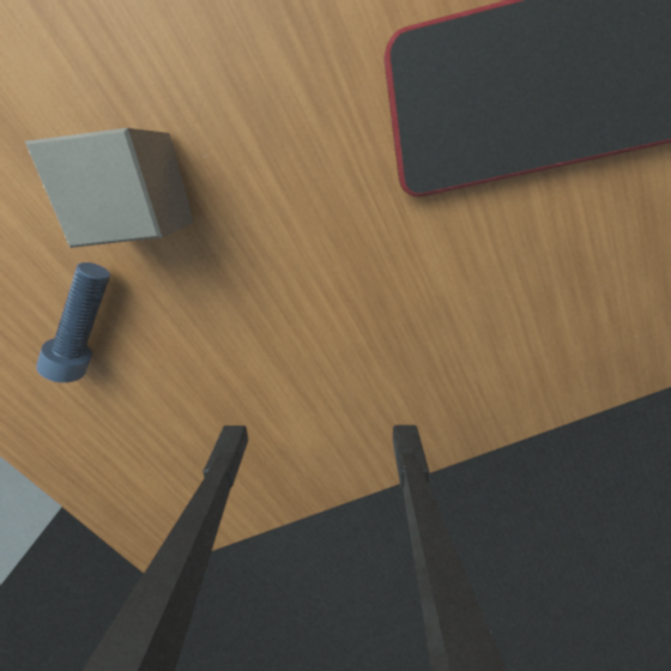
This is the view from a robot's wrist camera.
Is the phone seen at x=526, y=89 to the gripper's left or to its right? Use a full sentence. Horizontally, the phone seen at x=526, y=89 is offset from the gripper to the right.
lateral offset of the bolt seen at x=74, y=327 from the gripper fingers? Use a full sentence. The arm's lateral step to align the jaws with the bolt seen at x=74, y=327 is 140 millimetres to the left.
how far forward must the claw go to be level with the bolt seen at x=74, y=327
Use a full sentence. Moving straight along its axis, the tool tip reaches the level of the bolt seen at x=74, y=327 after 73 millimetres.
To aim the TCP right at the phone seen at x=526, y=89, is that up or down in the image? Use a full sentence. Judging by the wrist camera, the tool tip reaches alignment with the phone seen at x=526, y=89 by moving up.
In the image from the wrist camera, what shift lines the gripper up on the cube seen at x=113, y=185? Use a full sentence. To point right at the cube seen at x=113, y=185, I need to shift 86 millimetres to the left and 84 millimetres up.
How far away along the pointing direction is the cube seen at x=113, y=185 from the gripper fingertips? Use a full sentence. The approach depth from the fingertips to the cube seen at x=113, y=185 is about 50 millimetres.
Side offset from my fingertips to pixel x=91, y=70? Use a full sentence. The lateral move that lines the hand up with pixel x=91, y=70 is 107 millimetres to the left.
